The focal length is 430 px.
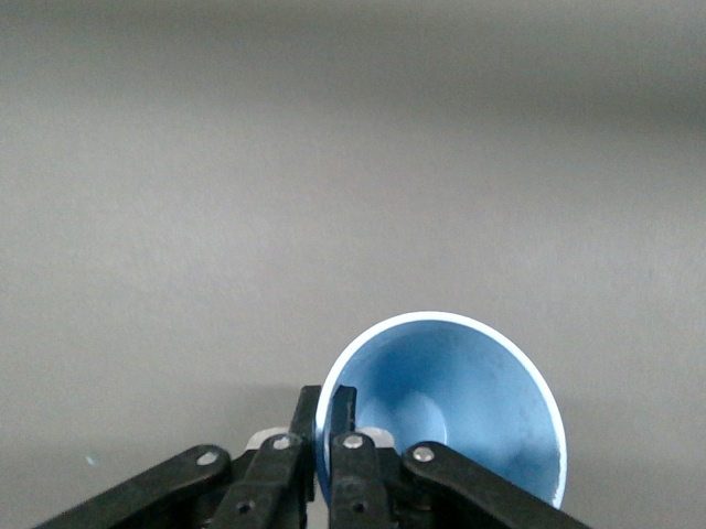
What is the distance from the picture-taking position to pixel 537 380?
0.151 meters

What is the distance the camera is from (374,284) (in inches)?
12.27

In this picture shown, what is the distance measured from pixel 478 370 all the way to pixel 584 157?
9.41 inches

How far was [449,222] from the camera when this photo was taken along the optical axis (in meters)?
0.320

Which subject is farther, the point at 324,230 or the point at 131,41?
the point at 131,41

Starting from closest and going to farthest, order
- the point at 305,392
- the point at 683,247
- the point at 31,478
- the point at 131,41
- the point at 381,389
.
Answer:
the point at 305,392, the point at 381,389, the point at 31,478, the point at 683,247, the point at 131,41

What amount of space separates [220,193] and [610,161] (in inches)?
11.90

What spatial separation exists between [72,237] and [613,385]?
41.0cm

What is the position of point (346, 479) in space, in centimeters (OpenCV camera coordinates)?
(-0.2, 4.8, 9.6)

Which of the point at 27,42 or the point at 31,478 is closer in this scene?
the point at 31,478

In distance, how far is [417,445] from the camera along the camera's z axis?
0.114 metres

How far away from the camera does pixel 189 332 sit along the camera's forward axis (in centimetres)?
30.7

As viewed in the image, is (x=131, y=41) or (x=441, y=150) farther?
(x=131, y=41)

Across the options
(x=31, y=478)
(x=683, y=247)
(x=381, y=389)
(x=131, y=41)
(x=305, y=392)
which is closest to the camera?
(x=305, y=392)

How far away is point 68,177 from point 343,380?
11.84 inches

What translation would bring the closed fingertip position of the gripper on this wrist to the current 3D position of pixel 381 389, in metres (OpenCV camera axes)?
(0.022, -0.004, 0.041)

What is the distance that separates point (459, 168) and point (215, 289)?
0.674 feet

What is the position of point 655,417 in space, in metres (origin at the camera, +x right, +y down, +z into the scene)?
(0.204, 0.101, 0.289)

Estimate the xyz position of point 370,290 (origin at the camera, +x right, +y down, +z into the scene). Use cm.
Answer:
(1.0, 1.5, 31.1)

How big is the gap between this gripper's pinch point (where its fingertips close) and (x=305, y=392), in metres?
0.022

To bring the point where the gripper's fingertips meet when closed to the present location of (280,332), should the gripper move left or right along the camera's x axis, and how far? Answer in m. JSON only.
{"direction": "left", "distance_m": 0.044}

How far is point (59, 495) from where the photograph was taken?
0.938 feet

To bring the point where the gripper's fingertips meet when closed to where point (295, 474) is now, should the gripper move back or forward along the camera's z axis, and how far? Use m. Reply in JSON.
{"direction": "back", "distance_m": 0.058}

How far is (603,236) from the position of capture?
31.5 cm

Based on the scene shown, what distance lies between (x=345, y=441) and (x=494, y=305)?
215mm

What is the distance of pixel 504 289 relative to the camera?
309 mm

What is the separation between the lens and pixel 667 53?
1.131 ft
